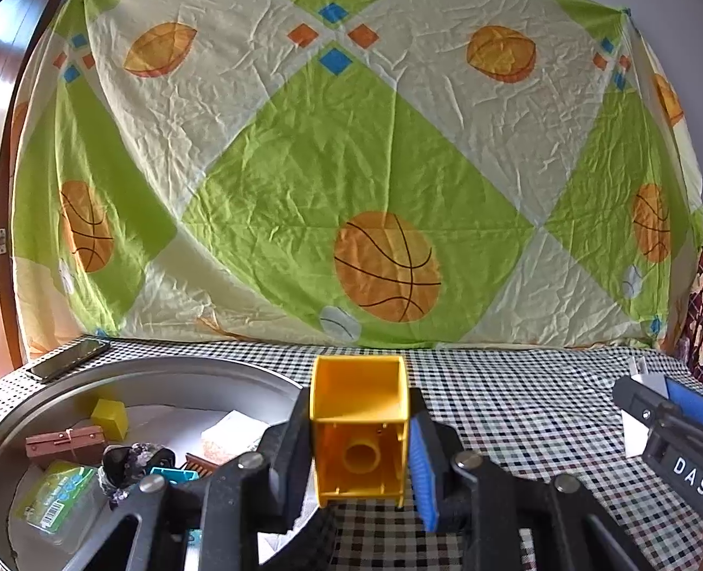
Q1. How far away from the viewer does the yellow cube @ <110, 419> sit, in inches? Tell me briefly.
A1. Roughly 8.5 in.

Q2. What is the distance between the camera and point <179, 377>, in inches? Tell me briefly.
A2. Estimated at 11.3 in.

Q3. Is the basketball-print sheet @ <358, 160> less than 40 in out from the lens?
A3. yes

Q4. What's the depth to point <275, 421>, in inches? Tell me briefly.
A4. I'd estimate 10.9 in.

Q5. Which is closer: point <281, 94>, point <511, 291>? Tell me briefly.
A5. Point <281, 94> is nearer.

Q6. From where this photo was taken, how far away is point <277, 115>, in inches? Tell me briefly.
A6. 16.5 in, roughly.

